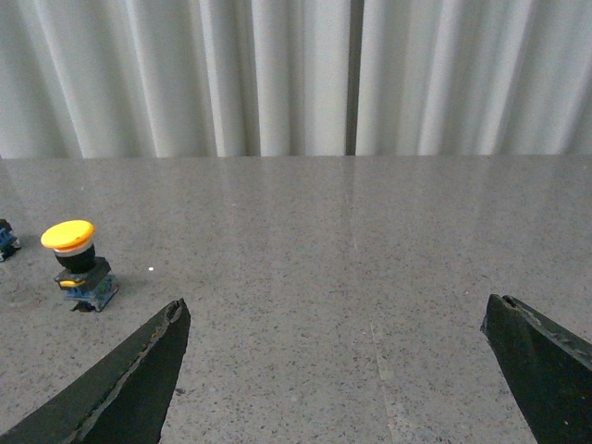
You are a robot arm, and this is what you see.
- Taking depth into account, what's the distance between the yellow button at (75, 264) and the spot at pixel (530, 380)?
- around 32.8 centimeters
- Checking: how far is the spot at pixel (45, 203) from the spot at pixel (450, 295)?
- around 54.3 centimeters
- How far away from the viewer does the spot at pixel (530, 380) sit?
- around 8.4 centimeters
- Depth to the yellow button at (75, 264), please.
- around 30.7 centimeters
- Depth order question: does the spot at pixel (366, 117) come after the spot at pixel (45, 203) going away from the camera? (yes/no)
- yes
- depth of the spot at pixel (450, 295)
- around 34.7 centimeters
- In terms of distance to the camera, which is greater: the spot at pixel (325, 332) or the spot at pixel (360, 66)?
- the spot at pixel (360, 66)
